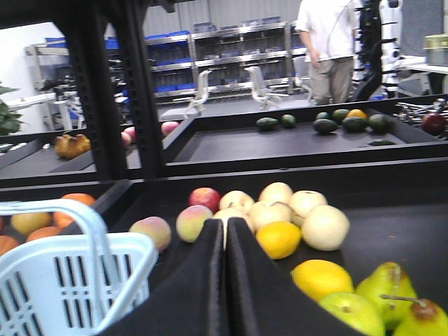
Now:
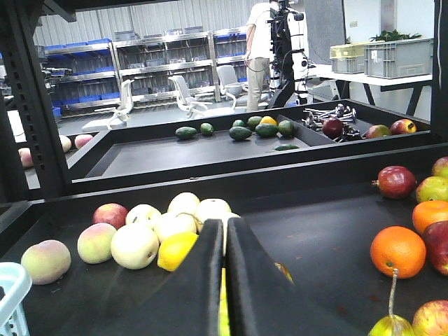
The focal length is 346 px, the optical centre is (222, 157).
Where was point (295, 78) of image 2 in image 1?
[384, 69]
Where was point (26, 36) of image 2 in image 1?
[138, 25]
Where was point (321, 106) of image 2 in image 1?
[417, 101]
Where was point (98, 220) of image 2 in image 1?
[194, 202]
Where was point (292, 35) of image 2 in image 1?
[384, 23]
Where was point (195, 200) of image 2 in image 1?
[289, 191]
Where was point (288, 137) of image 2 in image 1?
[379, 132]
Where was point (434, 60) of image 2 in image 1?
out of view
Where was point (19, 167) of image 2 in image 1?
[122, 148]
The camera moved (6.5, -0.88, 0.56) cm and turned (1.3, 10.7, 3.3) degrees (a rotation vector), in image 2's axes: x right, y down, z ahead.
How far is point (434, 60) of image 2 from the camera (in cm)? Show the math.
In image 1: out of view, so can't triangulate
Estimated depth ~ 89.2 cm
